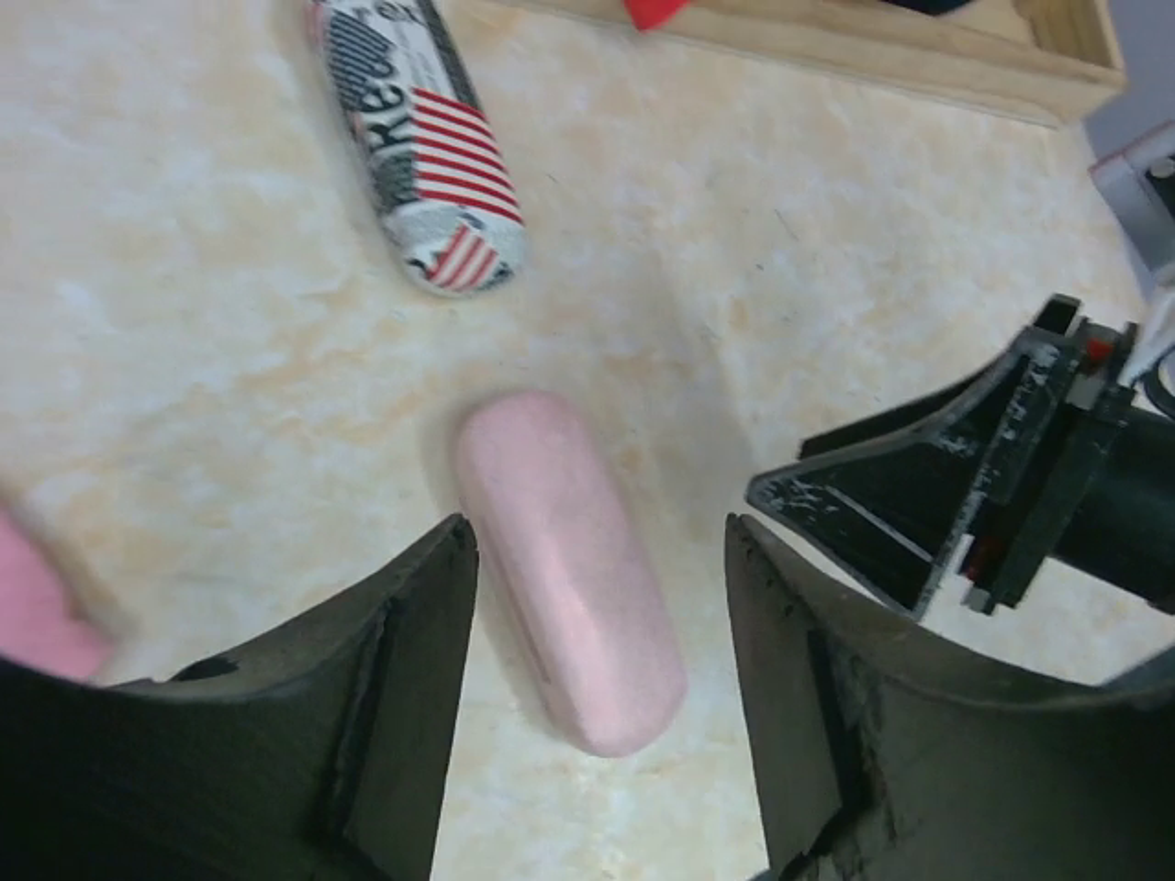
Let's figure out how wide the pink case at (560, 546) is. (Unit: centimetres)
6.2 centimetres
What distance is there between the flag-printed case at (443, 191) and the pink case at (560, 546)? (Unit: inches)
6.2 inches
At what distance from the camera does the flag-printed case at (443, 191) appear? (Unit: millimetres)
303 millimetres
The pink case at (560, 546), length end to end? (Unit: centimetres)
15.6 centimetres
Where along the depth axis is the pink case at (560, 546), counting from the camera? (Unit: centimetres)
29.1 centimetres
